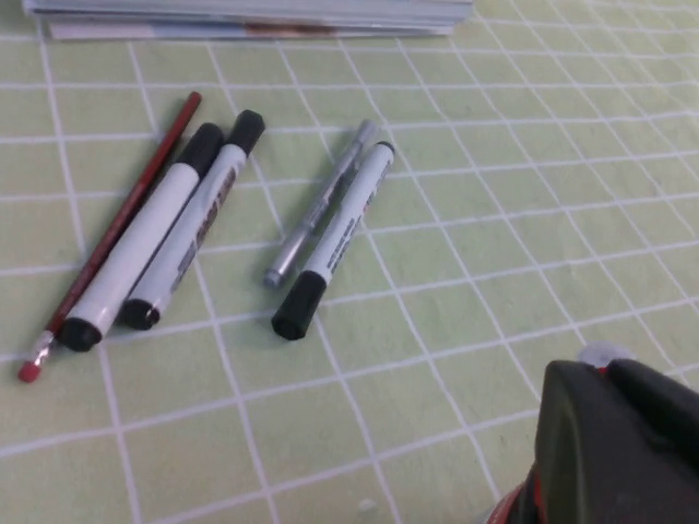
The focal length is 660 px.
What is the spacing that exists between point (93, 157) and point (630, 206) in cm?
33.5

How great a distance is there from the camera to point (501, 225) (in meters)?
0.39

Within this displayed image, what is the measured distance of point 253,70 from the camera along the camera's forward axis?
1.350 ft

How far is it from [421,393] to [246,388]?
8.1 cm

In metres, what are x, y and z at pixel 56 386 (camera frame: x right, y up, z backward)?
(-0.110, -0.045, -0.257)

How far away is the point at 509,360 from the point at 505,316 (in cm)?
2.8

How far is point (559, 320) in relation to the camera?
1.179ft

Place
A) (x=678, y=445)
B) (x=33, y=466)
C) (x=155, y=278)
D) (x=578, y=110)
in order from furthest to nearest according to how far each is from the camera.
(x=578, y=110)
(x=155, y=278)
(x=33, y=466)
(x=678, y=445)

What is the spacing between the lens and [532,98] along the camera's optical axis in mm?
491

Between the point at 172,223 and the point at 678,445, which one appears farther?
the point at 172,223

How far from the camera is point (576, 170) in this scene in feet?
1.48

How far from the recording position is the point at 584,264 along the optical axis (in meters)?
0.39

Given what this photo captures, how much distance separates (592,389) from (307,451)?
187 mm

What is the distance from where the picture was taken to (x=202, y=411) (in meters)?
0.27

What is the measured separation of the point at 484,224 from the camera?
0.39 metres

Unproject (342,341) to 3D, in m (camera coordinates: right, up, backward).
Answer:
(0.000, -0.033, -0.309)

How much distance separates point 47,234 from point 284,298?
0.358ft

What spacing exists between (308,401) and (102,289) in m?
0.10

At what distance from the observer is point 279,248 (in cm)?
33.2

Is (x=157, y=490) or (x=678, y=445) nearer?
(x=678, y=445)

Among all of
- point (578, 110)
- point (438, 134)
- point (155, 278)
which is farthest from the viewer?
point (578, 110)

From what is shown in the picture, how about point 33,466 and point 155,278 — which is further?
point 155,278

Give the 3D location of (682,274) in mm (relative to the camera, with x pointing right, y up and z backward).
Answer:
(211, -2, -416)
